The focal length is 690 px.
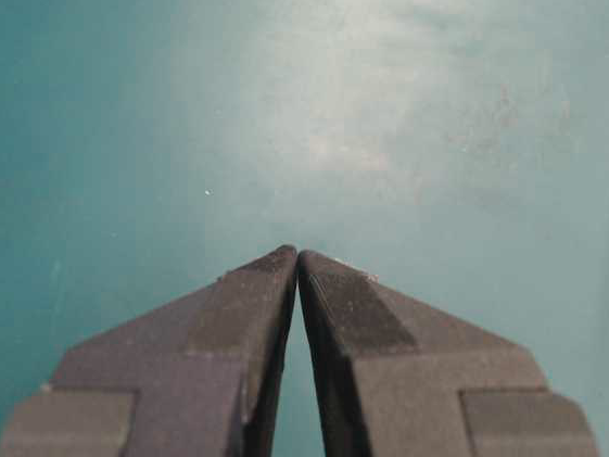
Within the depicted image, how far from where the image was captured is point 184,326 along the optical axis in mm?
102

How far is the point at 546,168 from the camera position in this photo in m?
0.247

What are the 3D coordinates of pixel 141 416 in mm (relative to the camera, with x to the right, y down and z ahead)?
(-19, 22, 78)

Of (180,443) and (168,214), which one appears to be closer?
(180,443)

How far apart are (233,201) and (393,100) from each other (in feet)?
0.256

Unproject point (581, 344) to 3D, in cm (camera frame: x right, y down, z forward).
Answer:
(8.0, 3.4, 20.3)

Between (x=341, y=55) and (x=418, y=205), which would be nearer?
(x=418, y=205)

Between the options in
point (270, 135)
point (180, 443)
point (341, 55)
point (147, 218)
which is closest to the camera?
point (180, 443)

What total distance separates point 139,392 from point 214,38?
0.718ft

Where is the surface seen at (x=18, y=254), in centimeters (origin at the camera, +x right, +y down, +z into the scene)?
(-8.8, 0.8, 21.0)

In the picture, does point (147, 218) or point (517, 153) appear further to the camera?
point (517, 153)

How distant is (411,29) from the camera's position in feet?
0.958

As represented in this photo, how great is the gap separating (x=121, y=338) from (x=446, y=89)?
8.00 inches

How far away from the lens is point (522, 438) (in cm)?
7.5

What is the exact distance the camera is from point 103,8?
0.937 feet

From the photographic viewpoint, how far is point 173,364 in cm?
8.9

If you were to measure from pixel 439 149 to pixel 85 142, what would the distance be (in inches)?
4.93

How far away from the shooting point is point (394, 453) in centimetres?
7.8

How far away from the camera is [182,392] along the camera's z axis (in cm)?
8.5

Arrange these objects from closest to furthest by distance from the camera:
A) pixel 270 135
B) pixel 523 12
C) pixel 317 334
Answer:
pixel 317 334 < pixel 270 135 < pixel 523 12

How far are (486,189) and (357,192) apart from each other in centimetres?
4.5

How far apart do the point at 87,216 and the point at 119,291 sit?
0.032m

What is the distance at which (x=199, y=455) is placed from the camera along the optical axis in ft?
0.243
